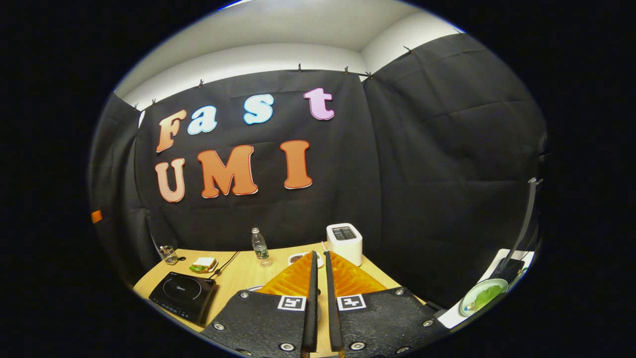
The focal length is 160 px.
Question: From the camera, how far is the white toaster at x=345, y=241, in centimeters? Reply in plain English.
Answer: From the viewpoint of this photo, the white toaster at x=345, y=241 is 50.5 centimeters away.

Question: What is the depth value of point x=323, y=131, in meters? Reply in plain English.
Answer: Relative to the camera, point x=323, y=131 sits at a depth of 0.863 meters.

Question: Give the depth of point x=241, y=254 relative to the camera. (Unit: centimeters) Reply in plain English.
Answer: From the lens, point x=241, y=254 is about 66.7 centimeters away.

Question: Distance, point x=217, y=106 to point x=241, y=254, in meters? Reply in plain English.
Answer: The segment joining point x=217, y=106 and point x=241, y=254 has a length of 0.927 meters.

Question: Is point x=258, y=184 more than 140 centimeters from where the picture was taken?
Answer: Nope.

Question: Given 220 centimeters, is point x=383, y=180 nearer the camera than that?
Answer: Yep.

